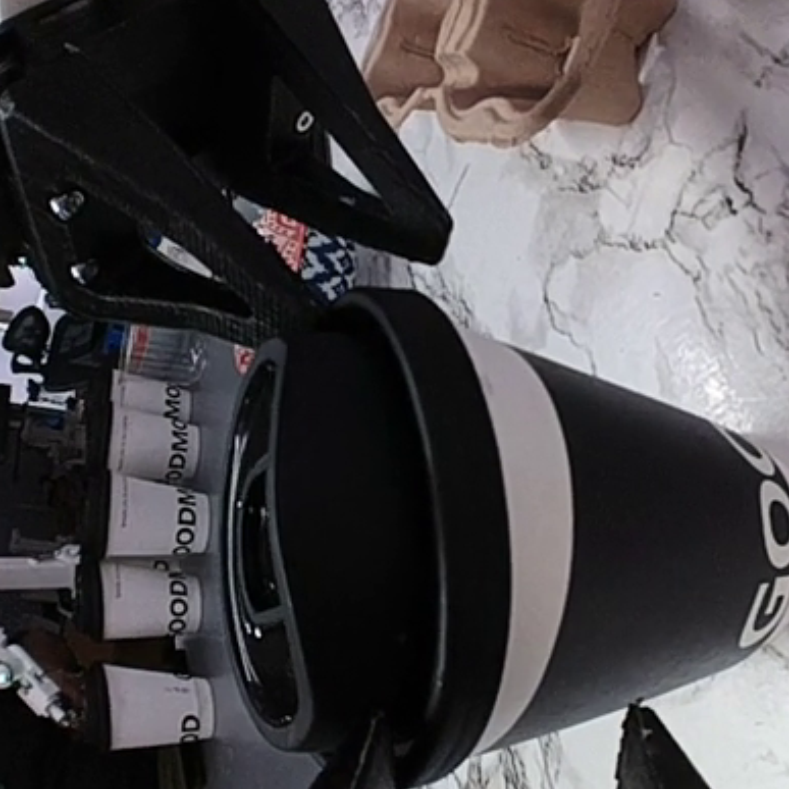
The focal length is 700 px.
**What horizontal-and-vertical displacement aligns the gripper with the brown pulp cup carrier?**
right 0.006 m / up 0.102 m

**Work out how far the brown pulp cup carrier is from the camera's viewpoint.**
roughly 0.265 m

